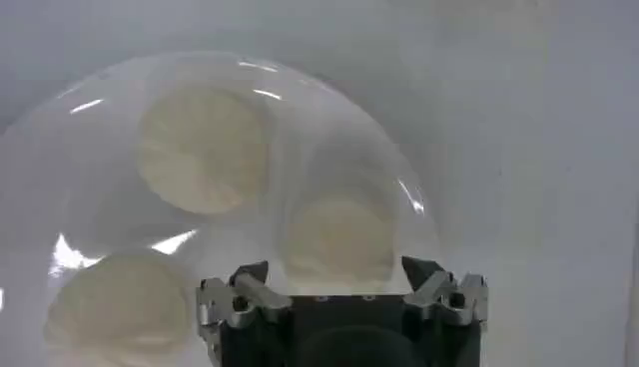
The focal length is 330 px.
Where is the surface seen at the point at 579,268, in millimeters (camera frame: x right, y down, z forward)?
(227, 71, 284)

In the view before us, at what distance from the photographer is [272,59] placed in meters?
0.23

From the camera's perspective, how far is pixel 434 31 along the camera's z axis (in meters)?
0.26

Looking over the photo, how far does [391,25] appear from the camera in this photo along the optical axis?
0.25 meters

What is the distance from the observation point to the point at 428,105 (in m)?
0.26

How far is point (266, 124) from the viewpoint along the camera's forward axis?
225 millimetres

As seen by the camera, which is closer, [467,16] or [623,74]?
[467,16]

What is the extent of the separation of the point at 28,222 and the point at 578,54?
1.427 ft

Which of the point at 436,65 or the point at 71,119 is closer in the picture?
the point at 71,119

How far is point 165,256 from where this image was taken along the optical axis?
0.729 ft

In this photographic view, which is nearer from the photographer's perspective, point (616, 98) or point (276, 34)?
point (276, 34)

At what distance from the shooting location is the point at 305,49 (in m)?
0.24

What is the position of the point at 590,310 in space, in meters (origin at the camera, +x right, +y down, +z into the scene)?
(0.240, 0.109, 0.287)

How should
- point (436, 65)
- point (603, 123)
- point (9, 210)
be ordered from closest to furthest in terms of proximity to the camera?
1. point (9, 210)
2. point (436, 65)
3. point (603, 123)

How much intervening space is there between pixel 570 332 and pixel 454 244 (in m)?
0.14

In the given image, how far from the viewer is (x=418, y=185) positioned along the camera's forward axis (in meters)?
0.23

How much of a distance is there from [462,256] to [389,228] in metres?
0.07

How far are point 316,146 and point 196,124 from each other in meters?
0.08

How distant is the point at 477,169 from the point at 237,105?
194mm

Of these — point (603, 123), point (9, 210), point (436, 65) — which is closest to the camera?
point (9, 210)

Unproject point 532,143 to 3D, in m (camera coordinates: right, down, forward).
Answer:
(0.178, -0.038, 0.273)

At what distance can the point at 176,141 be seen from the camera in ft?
0.71

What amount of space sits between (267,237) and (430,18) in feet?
0.70
